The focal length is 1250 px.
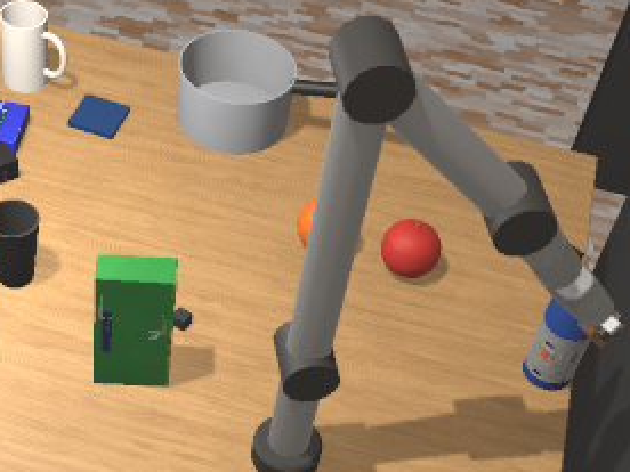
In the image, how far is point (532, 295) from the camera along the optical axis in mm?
1701

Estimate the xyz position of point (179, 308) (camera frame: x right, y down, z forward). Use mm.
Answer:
(-171, 92, 1569)

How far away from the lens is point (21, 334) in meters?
1.53

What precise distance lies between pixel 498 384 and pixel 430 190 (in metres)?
0.35

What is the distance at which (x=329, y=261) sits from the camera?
1.19 meters

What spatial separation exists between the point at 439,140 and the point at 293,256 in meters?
0.62

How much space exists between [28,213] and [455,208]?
61.0 centimetres

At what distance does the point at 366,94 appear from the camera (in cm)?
103.3

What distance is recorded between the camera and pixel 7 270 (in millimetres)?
1550

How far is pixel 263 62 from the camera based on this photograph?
6.209 ft

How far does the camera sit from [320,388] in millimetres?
1311

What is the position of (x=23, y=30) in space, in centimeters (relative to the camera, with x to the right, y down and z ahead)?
(-41.1, -29.0, 177.3)

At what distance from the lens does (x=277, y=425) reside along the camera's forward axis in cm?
138.4
